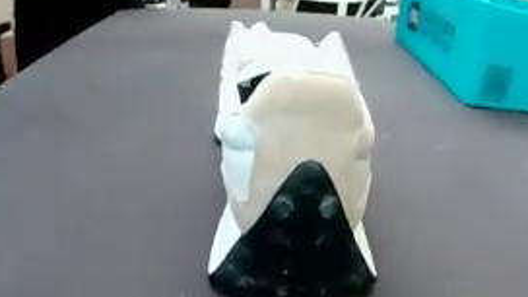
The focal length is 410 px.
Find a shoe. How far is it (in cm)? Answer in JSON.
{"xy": [296, 132], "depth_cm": 17.6}
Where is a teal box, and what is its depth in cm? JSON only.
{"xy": [515, 55], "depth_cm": 46.3}
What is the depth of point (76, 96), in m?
0.435
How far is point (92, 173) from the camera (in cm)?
30.1
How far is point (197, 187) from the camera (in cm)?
29.8
